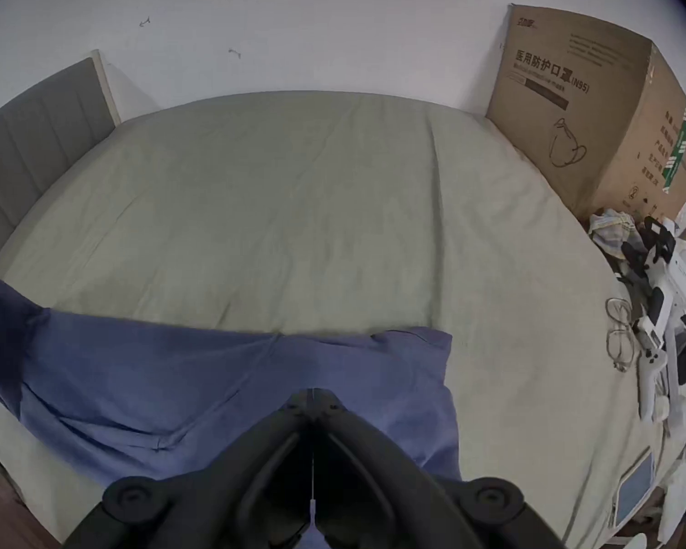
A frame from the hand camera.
If you measured straight from point (222, 76) to point (267, 108) with a ruler, what would you get?
(a) 331 mm (b) 643 mm
(a) 331 mm

So how far is point (89, 328) from point (199, 409)?
(a) 97 mm (b) 175 mm
(b) 175 mm

Which is nearest the camera out of point (222, 76) and point (89, 328)?
(a) point (89, 328) (b) point (222, 76)
(a) point (89, 328)

Find the distance between point (357, 97) and the camera.
(a) 709 mm (b) 2260 mm (c) 1266 mm
(a) 709 mm

Could you check if point (348, 247) is closer to the camera than 140 mm?
(a) Yes (b) No
(b) No

What's the range from the camera to point (199, 409)?
(a) 169 mm (b) 116 mm
(a) 169 mm

Tell me if point (267, 108) is nearer to the camera than 1000 mm.
(a) No (b) Yes
(b) Yes

Does the gap between the lens and point (157, 330) exceed 300 mm?
(a) No (b) Yes
(a) No

